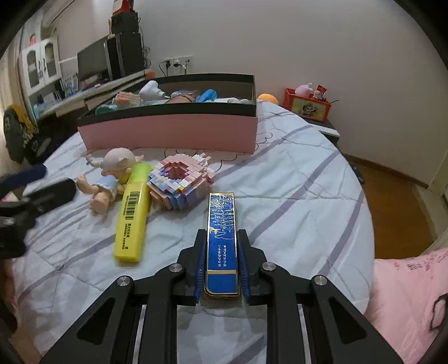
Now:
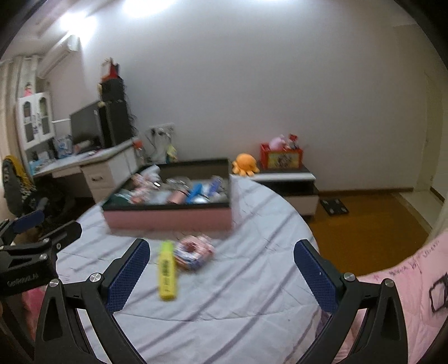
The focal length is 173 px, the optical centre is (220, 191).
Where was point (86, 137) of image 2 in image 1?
[94, 72]
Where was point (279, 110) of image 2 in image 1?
[310, 58]
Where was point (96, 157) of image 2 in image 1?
[101, 88]
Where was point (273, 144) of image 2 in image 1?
[300, 90]
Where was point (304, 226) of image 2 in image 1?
[352, 174]
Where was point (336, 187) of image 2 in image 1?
[356, 153]
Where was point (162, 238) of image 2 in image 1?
[147, 158]
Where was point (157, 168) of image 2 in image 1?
[160, 81]
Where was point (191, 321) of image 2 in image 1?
hidden
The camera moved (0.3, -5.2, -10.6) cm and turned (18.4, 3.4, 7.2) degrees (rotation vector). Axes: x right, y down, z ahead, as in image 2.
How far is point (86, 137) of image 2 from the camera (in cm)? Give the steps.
In image 1: (94, 72)
Lens distortion: too large to triangulate
Depth by eye: about 126.8 cm
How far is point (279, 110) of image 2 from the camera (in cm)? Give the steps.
In image 1: (310, 58)
Lens distortion: too large to triangulate
Depth by eye: about 126.9 cm
